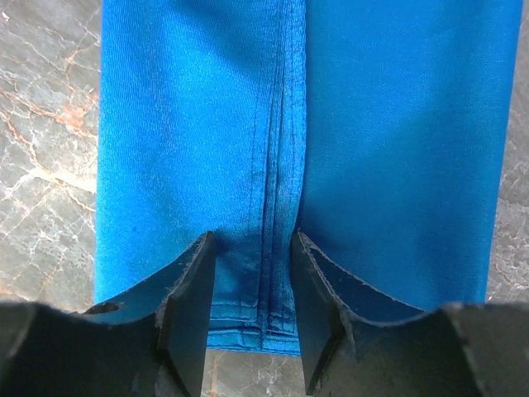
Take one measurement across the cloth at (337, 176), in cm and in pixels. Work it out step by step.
Actual size ≈ 16.6 cm
Edges: (98, 176), (498, 176)
Size in pixels = 498 − 98 = 400 px
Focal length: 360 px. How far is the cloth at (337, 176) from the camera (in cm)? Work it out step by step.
Distance from the camera = focal length × actual size / size in pixels = 360 × 16.6 / 400 = 14.9 cm
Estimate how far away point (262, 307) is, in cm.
15.3
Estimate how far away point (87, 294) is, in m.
0.156
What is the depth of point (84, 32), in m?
0.147
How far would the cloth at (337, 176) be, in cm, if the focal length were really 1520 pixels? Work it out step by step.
Distance from the camera = focal length × actual size / size in pixels = 1520 × 16.6 / 400 = 63.1 cm
